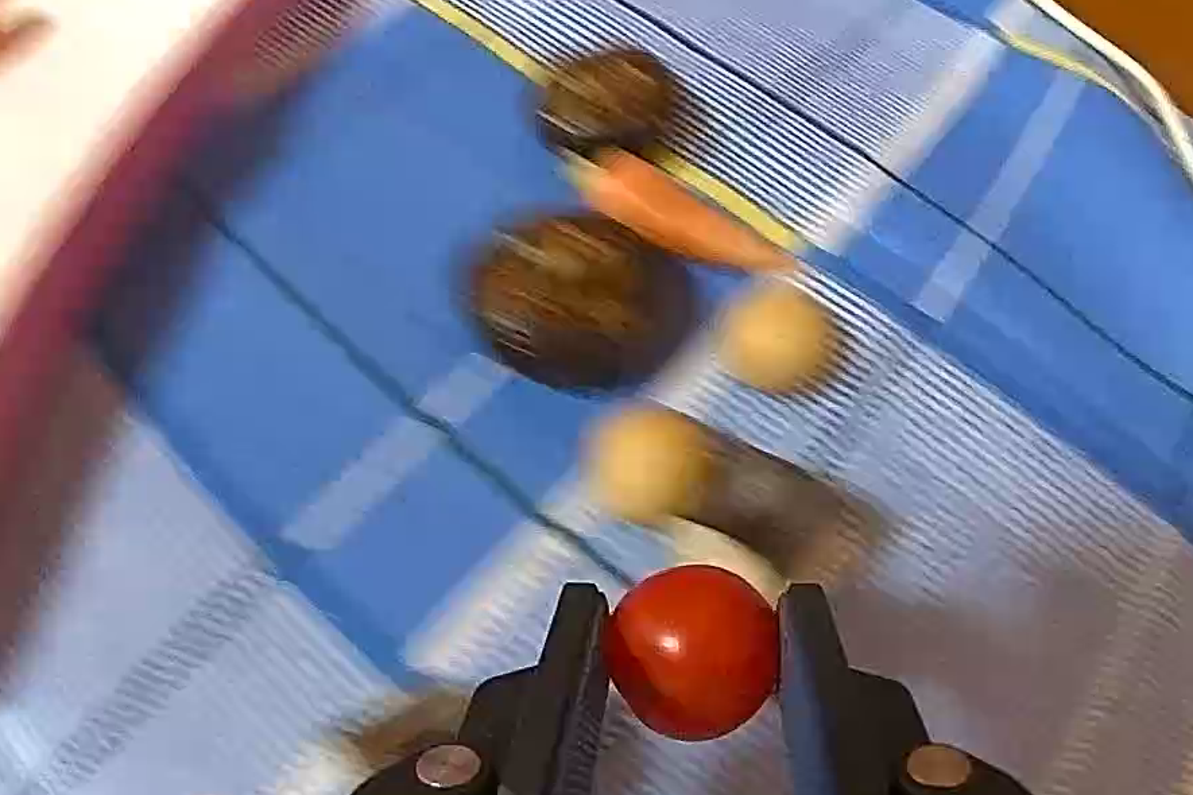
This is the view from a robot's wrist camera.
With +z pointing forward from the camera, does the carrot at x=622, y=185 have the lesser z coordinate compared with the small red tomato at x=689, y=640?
no

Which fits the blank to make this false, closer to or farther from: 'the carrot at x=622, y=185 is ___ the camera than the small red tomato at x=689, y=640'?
closer to

